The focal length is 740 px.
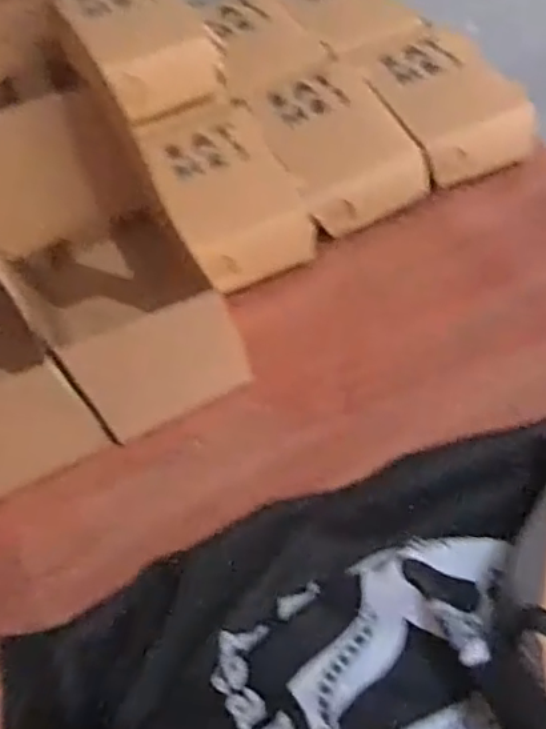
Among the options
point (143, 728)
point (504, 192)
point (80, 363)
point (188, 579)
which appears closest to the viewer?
point (143, 728)

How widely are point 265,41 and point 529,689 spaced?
1.844 ft

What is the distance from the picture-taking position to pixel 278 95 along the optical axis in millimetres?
597

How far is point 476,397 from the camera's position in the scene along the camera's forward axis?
463 mm

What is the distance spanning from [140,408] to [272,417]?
79 mm

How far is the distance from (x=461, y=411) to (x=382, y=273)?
123 millimetres

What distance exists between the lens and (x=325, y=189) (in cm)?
53.5

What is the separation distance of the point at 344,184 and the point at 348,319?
0.335ft

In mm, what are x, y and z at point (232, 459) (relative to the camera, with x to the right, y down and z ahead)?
(-22, 59, 474)

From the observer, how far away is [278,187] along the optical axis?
21.26 inches

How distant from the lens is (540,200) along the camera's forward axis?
52.3 cm

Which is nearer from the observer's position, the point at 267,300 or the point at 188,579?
the point at 188,579

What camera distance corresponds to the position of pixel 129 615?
1.229ft

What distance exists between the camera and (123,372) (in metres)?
0.446

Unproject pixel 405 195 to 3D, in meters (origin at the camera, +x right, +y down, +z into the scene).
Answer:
(0.100, -0.126, 0.543)

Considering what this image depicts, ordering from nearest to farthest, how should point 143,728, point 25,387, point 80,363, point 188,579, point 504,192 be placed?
point 143,728, point 188,579, point 80,363, point 25,387, point 504,192

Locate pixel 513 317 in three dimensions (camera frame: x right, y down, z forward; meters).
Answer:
(0.164, -0.032, 0.483)

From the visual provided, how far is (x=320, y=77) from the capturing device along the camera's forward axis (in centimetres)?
59.8

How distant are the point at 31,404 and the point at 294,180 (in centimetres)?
23.2

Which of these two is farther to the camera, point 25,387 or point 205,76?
point 205,76

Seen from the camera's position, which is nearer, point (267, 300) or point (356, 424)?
point (356, 424)

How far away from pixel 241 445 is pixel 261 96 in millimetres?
291

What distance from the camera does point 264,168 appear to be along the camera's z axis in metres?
0.549
